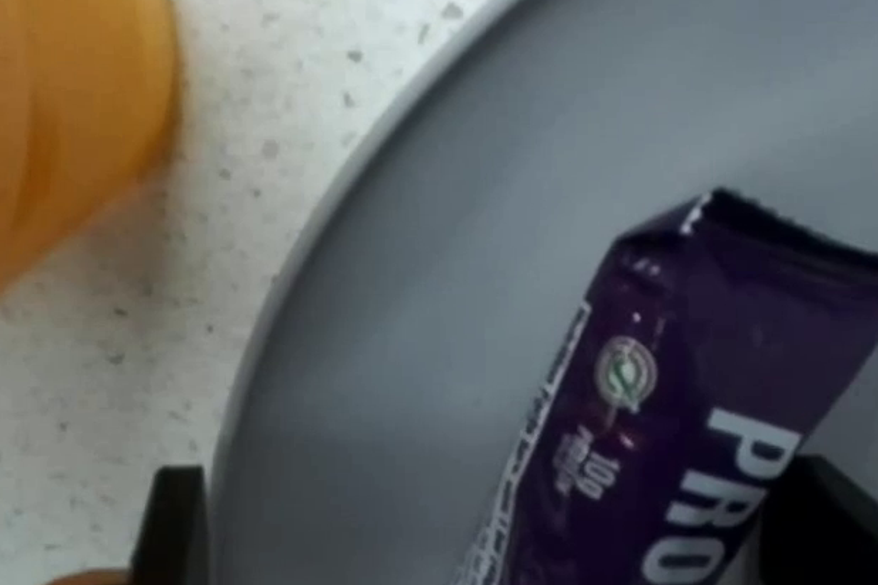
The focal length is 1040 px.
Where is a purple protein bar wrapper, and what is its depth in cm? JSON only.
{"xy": [622, 510], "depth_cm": 14.3}
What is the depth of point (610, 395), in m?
0.144
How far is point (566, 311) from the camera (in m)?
0.163
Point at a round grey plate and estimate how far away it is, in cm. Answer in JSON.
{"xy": [353, 455], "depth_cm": 17.6}
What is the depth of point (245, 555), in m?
0.181
